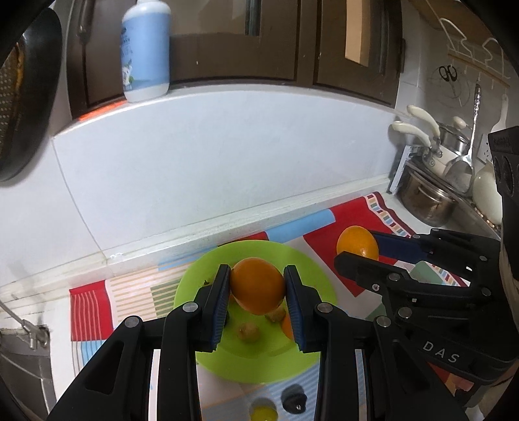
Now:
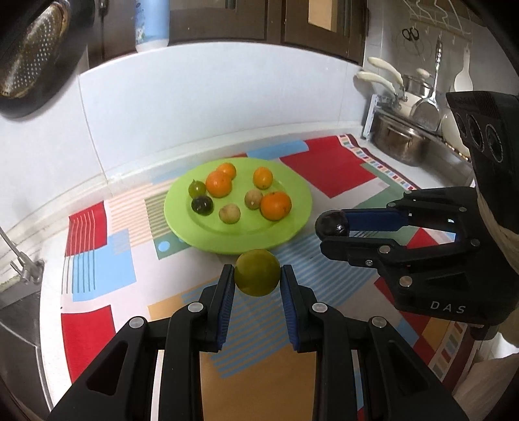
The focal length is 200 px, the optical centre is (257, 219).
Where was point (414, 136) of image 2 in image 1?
[443, 198]
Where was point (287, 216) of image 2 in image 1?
hidden
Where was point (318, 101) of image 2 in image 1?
[350, 161]
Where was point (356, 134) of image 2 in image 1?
[383, 190]
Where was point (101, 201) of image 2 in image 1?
[103, 280]
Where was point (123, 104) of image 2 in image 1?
[113, 179]
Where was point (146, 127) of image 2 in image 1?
[145, 206]
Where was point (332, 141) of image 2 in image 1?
[360, 204]
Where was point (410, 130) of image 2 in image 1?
[440, 191]
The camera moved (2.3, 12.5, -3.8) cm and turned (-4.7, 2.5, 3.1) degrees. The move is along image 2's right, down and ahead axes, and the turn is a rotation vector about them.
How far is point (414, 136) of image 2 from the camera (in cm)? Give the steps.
Match in image 1: (443, 198)
Lens distortion: too large to triangulate
Depth by eye ≈ 39.0 cm
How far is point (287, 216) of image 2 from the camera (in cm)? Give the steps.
Match in image 1: hidden, so can't triangulate
Depth by eye ≈ 26.5 cm
